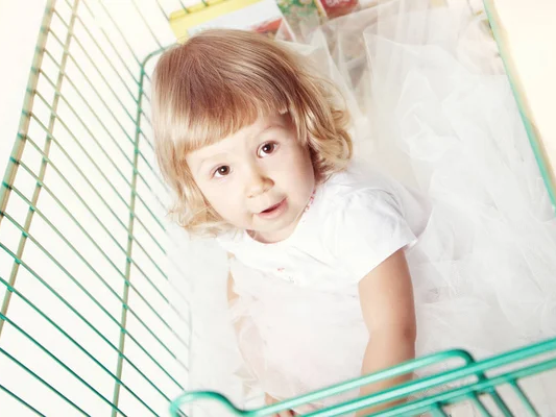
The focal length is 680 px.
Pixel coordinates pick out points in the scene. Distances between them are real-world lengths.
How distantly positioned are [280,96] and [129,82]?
0.76 meters

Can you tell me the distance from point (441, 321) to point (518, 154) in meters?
0.29

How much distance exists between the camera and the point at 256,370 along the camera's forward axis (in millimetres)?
1167

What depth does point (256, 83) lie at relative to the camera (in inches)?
35.0

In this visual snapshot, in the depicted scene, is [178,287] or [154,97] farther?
[178,287]

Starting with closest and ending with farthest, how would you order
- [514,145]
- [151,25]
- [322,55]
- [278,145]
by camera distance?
[278,145] → [514,145] → [322,55] → [151,25]

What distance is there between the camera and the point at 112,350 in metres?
1.45

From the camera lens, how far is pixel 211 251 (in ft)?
4.45

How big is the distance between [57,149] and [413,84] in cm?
96

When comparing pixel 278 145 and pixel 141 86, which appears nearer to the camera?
pixel 278 145

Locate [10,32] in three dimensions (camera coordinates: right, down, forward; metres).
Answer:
(-0.64, -0.42, 1.64)

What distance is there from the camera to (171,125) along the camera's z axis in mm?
908

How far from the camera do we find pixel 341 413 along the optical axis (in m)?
0.51

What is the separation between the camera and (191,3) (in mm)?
1751

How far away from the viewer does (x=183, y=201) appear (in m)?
1.06

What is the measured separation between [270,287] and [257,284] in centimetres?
3

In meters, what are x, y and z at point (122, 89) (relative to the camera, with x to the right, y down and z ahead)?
(-0.38, -0.29, 1.67)

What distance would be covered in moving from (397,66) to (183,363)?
0.67 m

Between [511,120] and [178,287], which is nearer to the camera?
[511,120]

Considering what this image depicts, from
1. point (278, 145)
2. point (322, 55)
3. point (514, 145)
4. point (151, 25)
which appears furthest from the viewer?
point (151, 25)

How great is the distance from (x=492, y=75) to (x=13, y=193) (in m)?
1.07

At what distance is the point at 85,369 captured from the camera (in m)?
1.43

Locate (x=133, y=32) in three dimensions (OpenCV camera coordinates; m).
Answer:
(-0.35, -0.42, 1.65)
